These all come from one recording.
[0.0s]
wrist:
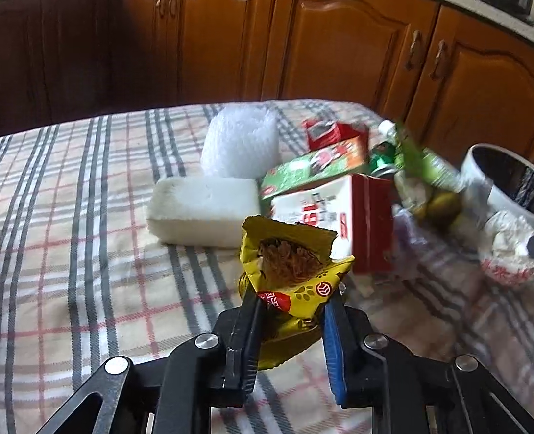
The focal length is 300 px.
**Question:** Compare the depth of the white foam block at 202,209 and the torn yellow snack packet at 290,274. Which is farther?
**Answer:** The white foam block, by depth.

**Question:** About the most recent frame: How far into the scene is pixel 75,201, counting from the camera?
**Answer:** Maybe 9.2 inches.

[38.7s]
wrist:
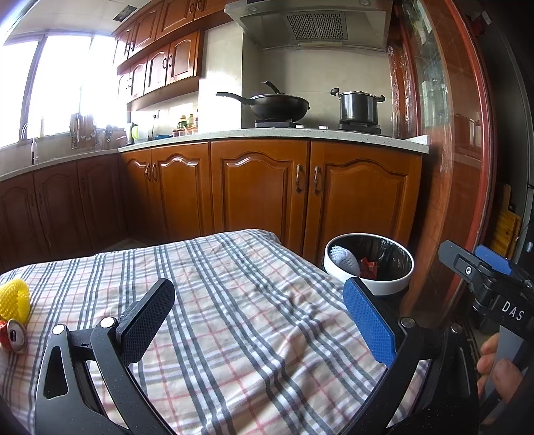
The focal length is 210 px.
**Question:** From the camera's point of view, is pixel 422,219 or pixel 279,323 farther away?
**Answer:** That's pixel 422,219.

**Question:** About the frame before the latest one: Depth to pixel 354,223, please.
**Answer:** Maybe 5.6 inches.

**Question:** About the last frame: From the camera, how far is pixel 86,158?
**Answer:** It's roughly 39.5 inches from the lens.

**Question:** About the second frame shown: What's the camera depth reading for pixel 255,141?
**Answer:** That's 31.8 inches.

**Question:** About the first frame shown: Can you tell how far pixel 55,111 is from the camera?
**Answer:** The camera is 42.4 inches from pixel 55,111.

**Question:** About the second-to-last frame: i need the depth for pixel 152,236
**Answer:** Pixel 152,236 sits about 8.5 inches away.

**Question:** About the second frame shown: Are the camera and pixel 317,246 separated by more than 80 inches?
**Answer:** No.

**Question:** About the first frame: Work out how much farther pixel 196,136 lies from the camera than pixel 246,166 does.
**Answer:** 3.0 inches.

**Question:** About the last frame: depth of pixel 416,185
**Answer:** It's roughly 23.3 inches from the lens.

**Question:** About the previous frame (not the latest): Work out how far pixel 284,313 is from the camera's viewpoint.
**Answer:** I'd say 3.9 inches.

